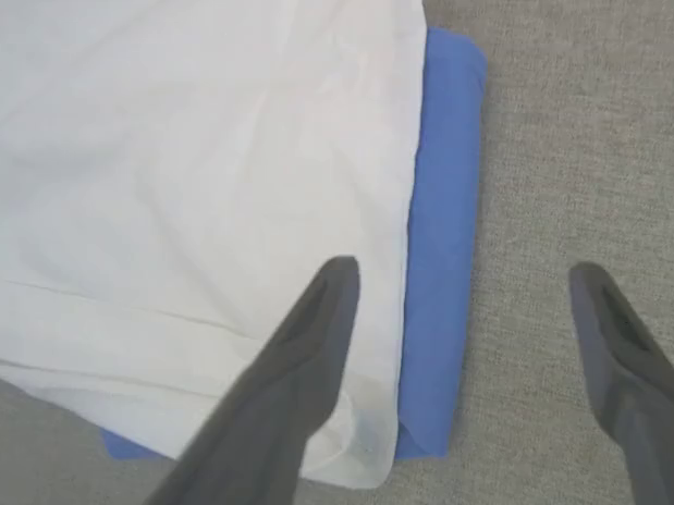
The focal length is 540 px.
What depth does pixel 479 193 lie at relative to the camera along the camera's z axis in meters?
0.19

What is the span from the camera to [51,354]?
9.68 inches

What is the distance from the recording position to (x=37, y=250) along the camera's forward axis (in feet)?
0.84

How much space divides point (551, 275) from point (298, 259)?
88 mm

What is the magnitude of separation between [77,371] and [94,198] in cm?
7.1

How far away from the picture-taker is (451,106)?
17.4 cm

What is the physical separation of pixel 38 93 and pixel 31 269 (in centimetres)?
7.8

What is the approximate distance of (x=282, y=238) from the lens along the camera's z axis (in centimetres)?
20.1

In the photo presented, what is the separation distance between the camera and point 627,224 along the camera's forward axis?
16.1 cm

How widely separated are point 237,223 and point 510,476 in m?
0.13

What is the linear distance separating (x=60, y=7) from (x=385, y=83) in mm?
171

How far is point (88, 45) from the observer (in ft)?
0.83

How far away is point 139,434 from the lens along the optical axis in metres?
0.23

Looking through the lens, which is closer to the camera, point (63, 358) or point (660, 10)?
point (660, 10)

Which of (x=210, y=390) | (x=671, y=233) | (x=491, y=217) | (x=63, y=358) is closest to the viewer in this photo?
(x=671, y=233)

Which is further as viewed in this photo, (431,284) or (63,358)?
(63,358)

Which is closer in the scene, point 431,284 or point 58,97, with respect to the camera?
point 431,284

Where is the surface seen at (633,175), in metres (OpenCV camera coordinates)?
(0.098, -0.025, 0.162)

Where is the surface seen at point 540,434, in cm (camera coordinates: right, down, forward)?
(6.7, 6.0, 17.0)

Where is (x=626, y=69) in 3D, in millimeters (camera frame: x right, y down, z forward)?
(100, -64, 167)

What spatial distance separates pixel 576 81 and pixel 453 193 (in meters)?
0.06

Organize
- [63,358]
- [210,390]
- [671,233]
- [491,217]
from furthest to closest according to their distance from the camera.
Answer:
[63,358] → [210,390] → [491,217] → [671,233]

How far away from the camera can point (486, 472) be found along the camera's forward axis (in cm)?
17.8
